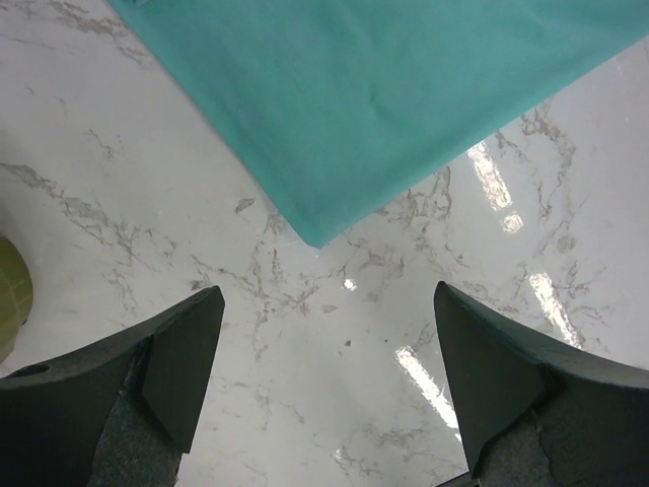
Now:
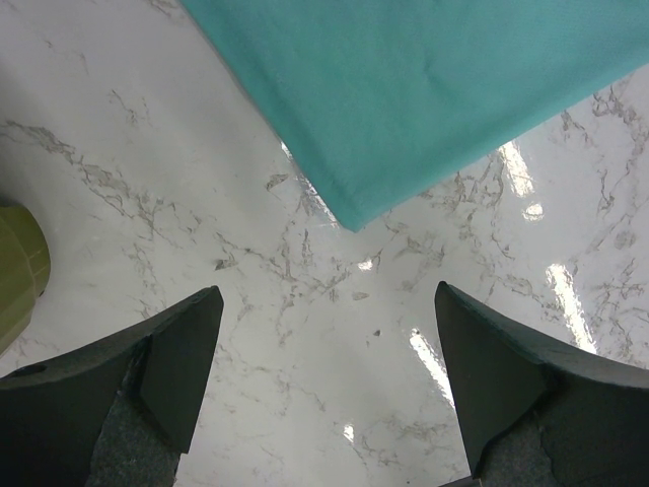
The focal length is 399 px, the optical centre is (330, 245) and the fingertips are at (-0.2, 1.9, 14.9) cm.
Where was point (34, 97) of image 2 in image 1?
[18, 138]
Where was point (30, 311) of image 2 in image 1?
[13, 340]
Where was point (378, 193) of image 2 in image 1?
[338, 212]
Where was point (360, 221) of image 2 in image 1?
[323, 238]
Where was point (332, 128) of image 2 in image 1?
[292, 155]
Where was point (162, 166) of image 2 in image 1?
[138, 196]
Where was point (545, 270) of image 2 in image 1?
[497, 275]
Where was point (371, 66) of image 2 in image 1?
[323, 100]
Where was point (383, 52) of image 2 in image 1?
[333, 87]
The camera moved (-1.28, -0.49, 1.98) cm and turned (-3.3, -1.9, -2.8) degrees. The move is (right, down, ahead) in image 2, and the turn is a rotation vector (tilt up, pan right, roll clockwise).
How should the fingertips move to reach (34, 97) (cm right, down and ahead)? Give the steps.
Match in image 1: (18, 138)
Lens distortion: small
Without the rotation = (18, 138) rotated by (3.3, 1.9, 2.8) degrees = (39, 101)
Disparity in x = 39 - 34 = 5 px, too small to triangulate
Depth ≈ 20.3 cm
Right of the camera ≈ -15.2 cm
Down from the camera ≈ -7.6 cm
Offset = (right, down, depth) - fingertips = (-15.2, -7.6, 20.3) - (-0.2, 1.9, 14.9) = (-15.0, -9.5, 5.4) cm
Between the fingers? no
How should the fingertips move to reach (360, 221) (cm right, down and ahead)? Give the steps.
Match in image 1: (323, 238)
Lens distortion: small
Without the rotation = (323, 238) rotated by (3.3, 1.9, 2.8) degrees = (337, 215)
Disparity in x = 337 - 360 = -23 px
Pixels from centre = 337 - 330 = 7 px
Depth = (focal length × move right - pixels from centre × move ahead) / disparity = (399 × (-1.28) - 7 × 1.98) / (-23) = (-510.72 - 13.86) / (-23) = -524.58 / (-23) = 22.8 cm
Right of the camera = (x - centre x) × depth / focal length = (360 - 330) × 22.8 / 399 = 1.7 cm
Down from the camera = (y - centre y) × depth / focal length = (221 - 245) × 22.8 / 399 = -1.4 cm
Offset = (right, down, depth) - fingertips = (1.7, -1.4, 22.8) - (-0.2, 1.9, 14.9) = (1.9, -3.3, 7.9) cm
Between the fingers? no
